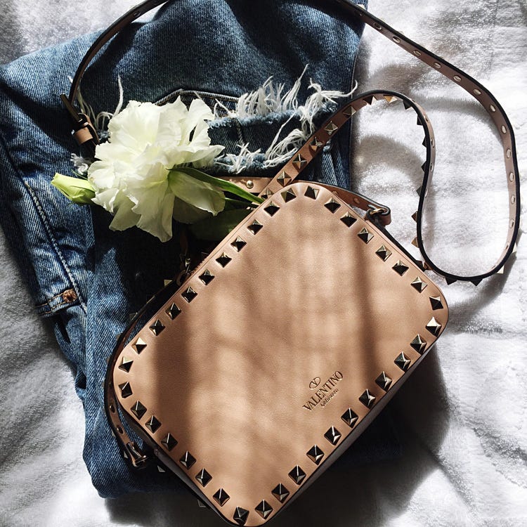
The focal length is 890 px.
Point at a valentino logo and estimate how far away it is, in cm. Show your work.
Pixel: (323, 391)
Opposite edges: (306, 409), (341, 373)
Size in the image = √((341 - 306)² + (409 - 373)²) = 50 px
Real size ≈ 3.6 cm
Depth = focal length · real size / size in the image = 890 · 3.6 / 50 = 64.1 cm
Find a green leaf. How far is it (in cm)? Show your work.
Pixel: (220, 184)
Opposite edges: (175, 167), (263, 201)
Size in the image = √((263 - 175)² + (201 - 167)²) = 94 px
Real size ≈ 6.8 cm
Depth = focal length · real size / size in the image = 890 · 6.8 / 94 = 64.4 cm
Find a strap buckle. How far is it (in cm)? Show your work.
Pixel: (81, 124)
Opposite edges: (62, 94), (94, 145)
Size in the image = √((94 - 62)² + (145 - 94)²) = 60 px
Real size ≈ 4.6 cm
Depth = focal length · real size / size in the image = 890 · 4.6 / 60 = 68.2 cm
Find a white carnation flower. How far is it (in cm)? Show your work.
Pixel: (150, 162)
Opposite edges: (110, 227), (196, 99)
Size in the image = √((196 - 110)² + (227 - 99)²) = 154 px
Real size ≈ 10.8 cm
Depth = focal length · real size / size in the image = 890 · 10.8 / 154 = 62.4 cm
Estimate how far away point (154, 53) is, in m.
0.698
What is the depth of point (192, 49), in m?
0.700
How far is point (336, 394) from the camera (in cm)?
62.9
